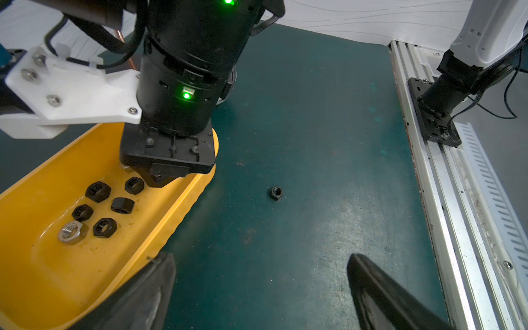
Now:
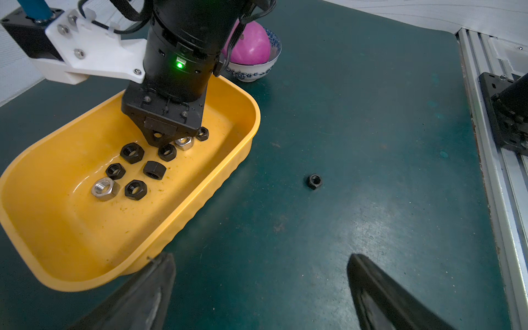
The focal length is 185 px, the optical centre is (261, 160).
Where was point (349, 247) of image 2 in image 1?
[310, 247]
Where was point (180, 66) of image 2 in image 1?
moved
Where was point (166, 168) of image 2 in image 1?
[134, 202]
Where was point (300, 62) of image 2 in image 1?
[257, 83]
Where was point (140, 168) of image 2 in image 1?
[107, 206]
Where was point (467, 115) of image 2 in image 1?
[400, 115]
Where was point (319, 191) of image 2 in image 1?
[281, 201]
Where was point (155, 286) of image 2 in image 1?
on the gripper
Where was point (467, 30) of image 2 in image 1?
[396, 41]
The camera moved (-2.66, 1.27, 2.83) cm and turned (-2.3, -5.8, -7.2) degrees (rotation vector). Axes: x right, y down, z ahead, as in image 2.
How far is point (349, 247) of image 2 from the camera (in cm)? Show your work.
In image 1: (310, 247)
Lens distortion: small, but non-square pixels can throw off triangulation
Estimated depth: about 21.9 cm
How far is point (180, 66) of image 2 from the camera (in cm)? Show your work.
In image 1: it moved, so can't triangulate
Estimated depth: about 14.7 cm
